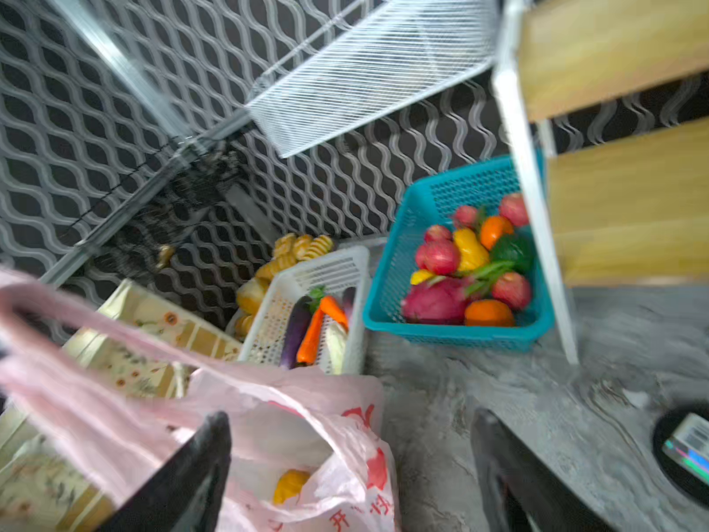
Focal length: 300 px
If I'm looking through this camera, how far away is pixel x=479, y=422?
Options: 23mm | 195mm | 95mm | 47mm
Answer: 95mm
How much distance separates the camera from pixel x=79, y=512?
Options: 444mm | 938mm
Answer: 444mm
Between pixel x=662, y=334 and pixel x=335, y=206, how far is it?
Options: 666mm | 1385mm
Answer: 666mm
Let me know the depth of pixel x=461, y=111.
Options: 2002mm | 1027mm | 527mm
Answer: 527mm
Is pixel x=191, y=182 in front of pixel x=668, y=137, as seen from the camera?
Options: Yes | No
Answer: No
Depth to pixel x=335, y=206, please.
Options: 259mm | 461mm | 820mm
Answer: 820mm
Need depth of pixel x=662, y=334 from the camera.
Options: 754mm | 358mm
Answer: 358mm
